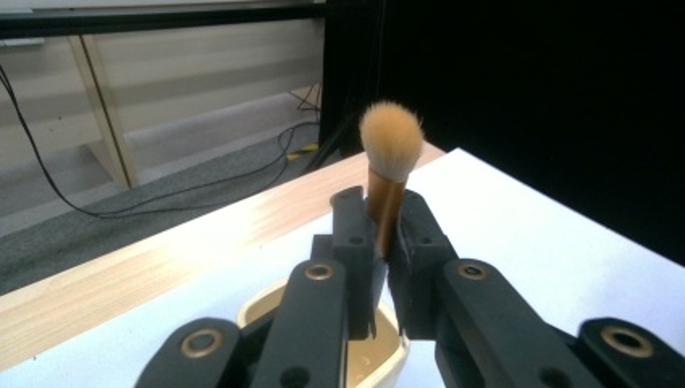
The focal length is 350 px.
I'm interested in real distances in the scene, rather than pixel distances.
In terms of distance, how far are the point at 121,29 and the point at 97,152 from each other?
2.443 feet

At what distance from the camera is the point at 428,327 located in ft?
0.27

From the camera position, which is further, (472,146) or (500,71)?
(472,146)

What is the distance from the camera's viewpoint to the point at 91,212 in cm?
126.9

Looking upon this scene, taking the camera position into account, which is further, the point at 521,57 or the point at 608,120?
the point at 521,57

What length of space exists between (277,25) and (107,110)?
0.74m

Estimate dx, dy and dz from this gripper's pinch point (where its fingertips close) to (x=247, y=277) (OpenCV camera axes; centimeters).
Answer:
(-10.5, 7.6, 23.7)

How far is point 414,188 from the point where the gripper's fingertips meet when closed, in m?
0.40

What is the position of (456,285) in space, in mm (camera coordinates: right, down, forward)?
(22, 17, 67)

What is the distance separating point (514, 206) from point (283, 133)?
155.2 centimetres

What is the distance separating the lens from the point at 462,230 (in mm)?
449

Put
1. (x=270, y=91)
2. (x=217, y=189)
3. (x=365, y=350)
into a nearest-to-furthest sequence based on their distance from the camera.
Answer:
(x=365, y=350) < (x=217, y=189) < (x=270, y=91)

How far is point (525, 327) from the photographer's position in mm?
56

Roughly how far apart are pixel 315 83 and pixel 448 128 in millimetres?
846

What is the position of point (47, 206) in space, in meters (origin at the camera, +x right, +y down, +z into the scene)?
(-1.043, 0.042, 1.227)

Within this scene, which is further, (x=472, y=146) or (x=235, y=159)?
(x=235, y=159)

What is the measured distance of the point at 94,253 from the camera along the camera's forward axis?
3.741 feet

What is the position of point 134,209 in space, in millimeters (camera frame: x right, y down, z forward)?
(-785, 57, 1314)

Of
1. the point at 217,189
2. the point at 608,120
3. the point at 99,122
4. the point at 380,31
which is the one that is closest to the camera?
the point at 608,120

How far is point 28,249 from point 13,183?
24.8 centimetres

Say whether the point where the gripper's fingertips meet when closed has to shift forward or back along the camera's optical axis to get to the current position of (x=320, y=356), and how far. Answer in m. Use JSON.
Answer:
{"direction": "back", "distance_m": 0.063}

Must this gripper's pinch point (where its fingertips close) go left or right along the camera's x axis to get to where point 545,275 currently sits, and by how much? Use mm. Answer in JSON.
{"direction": "right", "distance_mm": 225}

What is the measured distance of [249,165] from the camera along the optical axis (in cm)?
163.7

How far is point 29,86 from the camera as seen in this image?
0.98 metres

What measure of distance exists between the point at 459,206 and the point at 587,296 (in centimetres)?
17.8

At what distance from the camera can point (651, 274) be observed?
42.8 centimetres

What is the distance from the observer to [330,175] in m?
0.54
